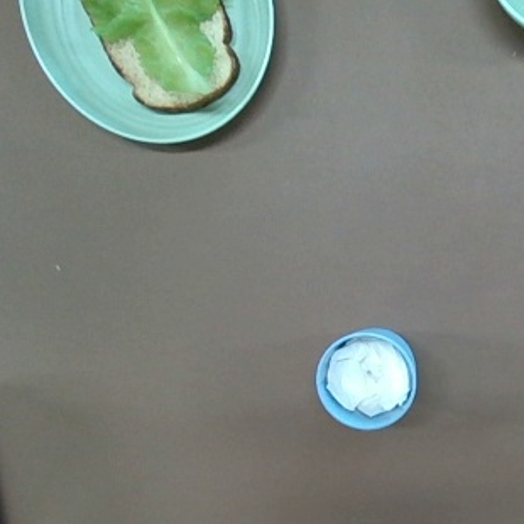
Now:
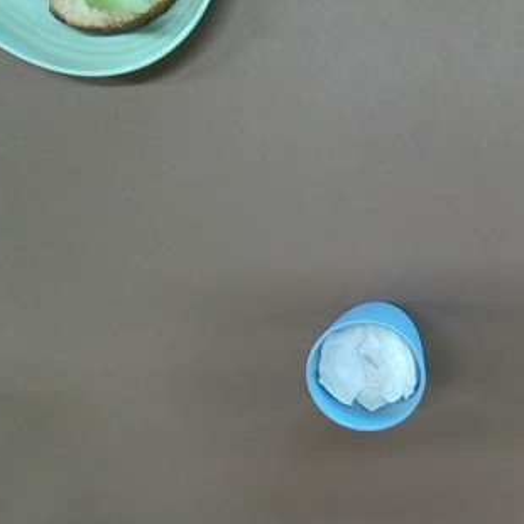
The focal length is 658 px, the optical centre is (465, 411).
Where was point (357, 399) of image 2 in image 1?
[358, 407]
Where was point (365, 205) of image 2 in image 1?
[372, 249]
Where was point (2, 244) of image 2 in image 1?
[70, 276]
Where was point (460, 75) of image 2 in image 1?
[452, 147]
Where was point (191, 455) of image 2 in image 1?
[211, 465]
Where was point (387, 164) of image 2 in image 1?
[392, 217]
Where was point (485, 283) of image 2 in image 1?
[472, 317]
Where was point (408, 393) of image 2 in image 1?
[402, 400]
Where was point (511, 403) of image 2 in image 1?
[494, 423]
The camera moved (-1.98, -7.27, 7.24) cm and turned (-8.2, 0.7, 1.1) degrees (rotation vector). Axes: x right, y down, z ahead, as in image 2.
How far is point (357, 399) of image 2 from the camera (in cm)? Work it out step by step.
In image 1: (358, 407)
Lens distortion: small
Corrected for the turn = (358, 407) rotated by (8.2, -0.7, -1.1) degrees = (348, 314)
Parallax in y = 314 - 399 = -85 px
Pixels from centre = 314 - 411 = -97 px
Depth = (focal length · move down - pixels from centre · move ahead) / parallax = (658 · (-7.27) - (-97) · 7.24) / (-85) = (-4783.66 - (-702.28)) / (-85) = -4081.38 / (-85) = 48.0 cm
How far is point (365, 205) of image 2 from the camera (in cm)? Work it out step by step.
In image 1: (372, 249)
Lens distortion: small
Corrected for the turn = (372, 249) rotated by (8.2, -0.7, -1.1) degrees = (355, 146)
Parallax in y = 146 - 205 = -59 px
Pixels from centre = 146 - 411 = -265 px
Depth = (focal length · move down - pixels from centre · move ahead) / parallax = (658 · (-7.27) - (-265) · 7.24) / (-59) = (-4783.66 - (-1918.6)) / (-59) = -2865.06 / (-59) = 48.6 cm
